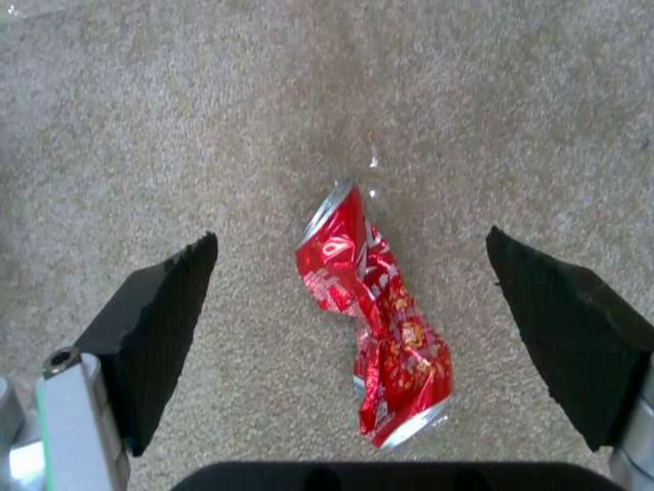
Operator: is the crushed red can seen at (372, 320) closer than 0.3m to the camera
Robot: yep
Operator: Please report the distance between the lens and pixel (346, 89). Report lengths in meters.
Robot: roughly 0.26m
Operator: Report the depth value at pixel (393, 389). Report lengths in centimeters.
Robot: roughly 21cm
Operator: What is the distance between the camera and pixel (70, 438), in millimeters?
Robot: roughly 59mm
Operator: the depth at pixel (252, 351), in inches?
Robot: roughly 9in
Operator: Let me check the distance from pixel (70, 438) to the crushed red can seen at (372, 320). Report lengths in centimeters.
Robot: roughly 17cm
